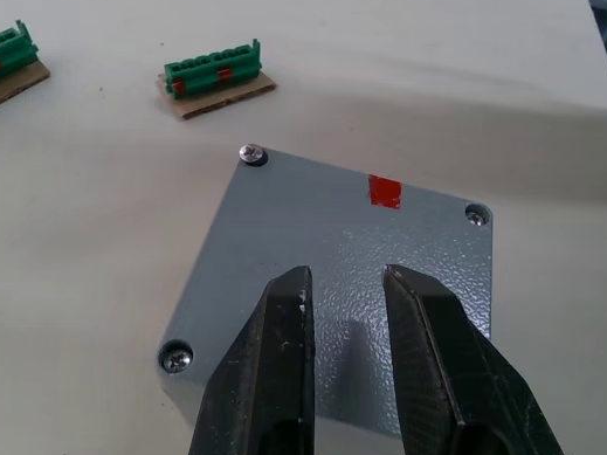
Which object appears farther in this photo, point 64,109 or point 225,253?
point 64,109

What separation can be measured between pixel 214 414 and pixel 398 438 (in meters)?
0.047

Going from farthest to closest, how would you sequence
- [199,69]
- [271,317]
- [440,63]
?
[440,63], [199,69], [271,317]

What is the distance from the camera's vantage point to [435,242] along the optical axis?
125 millimetres

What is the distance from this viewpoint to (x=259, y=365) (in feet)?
0.211

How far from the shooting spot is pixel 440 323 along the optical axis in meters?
0.071

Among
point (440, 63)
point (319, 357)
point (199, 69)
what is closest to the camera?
point (319, 357)

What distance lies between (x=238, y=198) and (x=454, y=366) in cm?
7.7

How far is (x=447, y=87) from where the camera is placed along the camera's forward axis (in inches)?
9.85

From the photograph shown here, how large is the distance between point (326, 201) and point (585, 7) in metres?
0.303

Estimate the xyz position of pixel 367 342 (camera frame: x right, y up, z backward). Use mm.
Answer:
(15, -26, -104)

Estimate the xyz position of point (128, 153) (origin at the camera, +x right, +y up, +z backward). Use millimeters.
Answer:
(-77, 32, -202)

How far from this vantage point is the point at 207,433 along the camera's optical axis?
2.34 inches

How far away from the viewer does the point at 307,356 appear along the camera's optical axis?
2.63 inches

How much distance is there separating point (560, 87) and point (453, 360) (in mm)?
255

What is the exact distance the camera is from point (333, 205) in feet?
0.419

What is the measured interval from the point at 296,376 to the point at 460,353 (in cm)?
2.4

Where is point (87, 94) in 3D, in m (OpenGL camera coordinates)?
(-0.102, 0.063, -0.219)

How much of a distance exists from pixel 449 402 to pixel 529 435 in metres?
0.010

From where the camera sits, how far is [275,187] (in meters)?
0.128

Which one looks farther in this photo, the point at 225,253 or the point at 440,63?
the point at 440,63

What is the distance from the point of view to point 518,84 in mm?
260

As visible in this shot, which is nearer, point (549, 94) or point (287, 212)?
point (287, 212)
